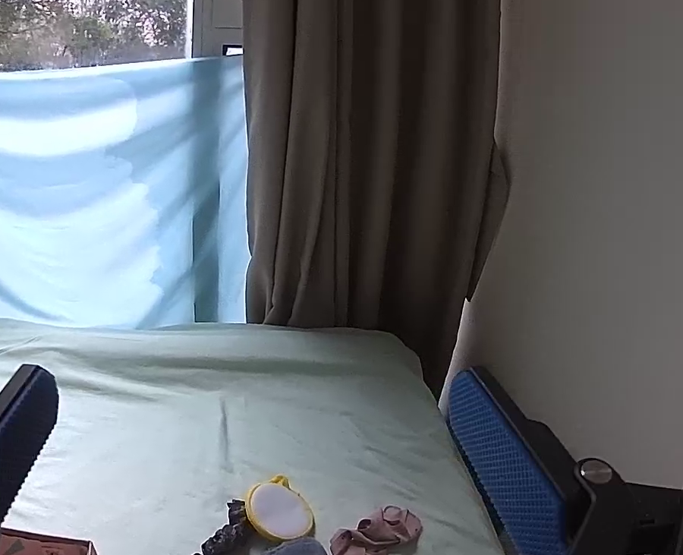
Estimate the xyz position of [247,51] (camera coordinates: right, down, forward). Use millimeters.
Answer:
(-176, -451, 839)

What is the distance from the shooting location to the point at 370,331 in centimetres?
106.8

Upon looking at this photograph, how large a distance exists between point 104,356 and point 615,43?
1113 millimetres

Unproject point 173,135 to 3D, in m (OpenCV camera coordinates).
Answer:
(-0.404, -0.347, 1.048)

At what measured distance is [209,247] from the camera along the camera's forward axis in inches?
47.59

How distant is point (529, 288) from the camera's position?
0.90 meters

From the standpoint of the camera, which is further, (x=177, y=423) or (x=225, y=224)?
(x=225, y=224)

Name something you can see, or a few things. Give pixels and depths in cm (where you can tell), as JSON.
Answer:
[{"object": "wall", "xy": [668, 100]}, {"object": "black scrunchie", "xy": [220, 548], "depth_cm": 54.6}, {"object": "round yellow-rimmed mirror", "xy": [281, 506]}]

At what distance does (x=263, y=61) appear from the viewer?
827mm

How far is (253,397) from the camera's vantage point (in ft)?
2.88

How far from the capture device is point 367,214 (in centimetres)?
105.1

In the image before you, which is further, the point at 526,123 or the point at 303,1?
the point at 526,123

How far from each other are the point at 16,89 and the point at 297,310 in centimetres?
91.1

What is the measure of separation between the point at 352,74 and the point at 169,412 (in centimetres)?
76.5

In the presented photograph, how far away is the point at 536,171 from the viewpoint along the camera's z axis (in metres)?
0.85

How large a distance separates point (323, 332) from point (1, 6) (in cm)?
119.0

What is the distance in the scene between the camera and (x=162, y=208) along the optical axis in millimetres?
1117
